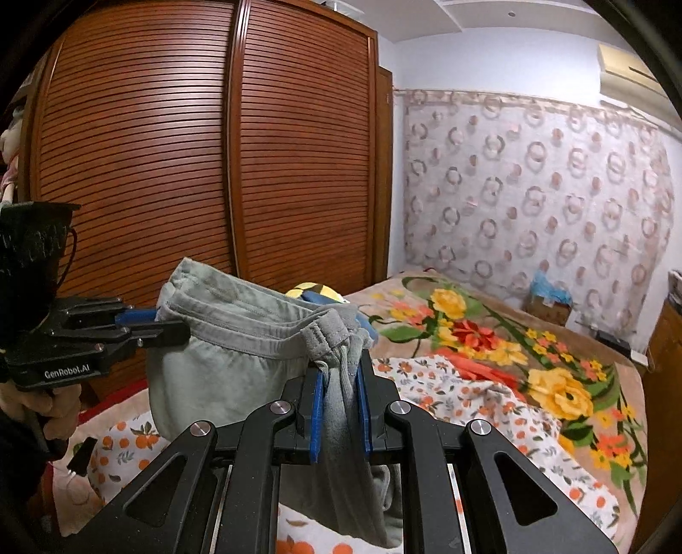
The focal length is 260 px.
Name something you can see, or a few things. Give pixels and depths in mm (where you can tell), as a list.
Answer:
- bed [490, 409]
- flowered blanket [533, 366]: 707 mm
- brown wardrobe [192, 149]: 691 mm

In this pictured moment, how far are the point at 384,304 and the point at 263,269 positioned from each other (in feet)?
1.541

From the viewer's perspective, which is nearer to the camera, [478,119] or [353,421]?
[353,421]

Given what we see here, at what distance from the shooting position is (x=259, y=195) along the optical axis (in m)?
0.896

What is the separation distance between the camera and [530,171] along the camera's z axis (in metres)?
1.257

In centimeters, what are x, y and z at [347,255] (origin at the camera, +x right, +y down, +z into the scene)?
(9.6, -23.7, 133.4)

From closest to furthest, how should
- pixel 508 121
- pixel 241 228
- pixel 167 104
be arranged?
pixel 167 104
pixel 241 228
pixel 508 121

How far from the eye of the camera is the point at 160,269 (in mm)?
738

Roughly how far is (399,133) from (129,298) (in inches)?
80.58

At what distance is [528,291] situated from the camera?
1.438 meters

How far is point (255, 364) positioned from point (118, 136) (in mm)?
816

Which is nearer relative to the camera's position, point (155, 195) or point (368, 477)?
point (368, 477)

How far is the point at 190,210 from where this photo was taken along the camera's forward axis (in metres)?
0.758

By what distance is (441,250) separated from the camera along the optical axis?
179.2 centimetres

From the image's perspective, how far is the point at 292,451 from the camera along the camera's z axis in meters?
0.072

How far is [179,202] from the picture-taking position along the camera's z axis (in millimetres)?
724

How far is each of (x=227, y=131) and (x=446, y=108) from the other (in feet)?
5.382

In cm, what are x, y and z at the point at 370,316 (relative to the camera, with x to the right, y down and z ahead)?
(14.8, 4.1, 96.5)
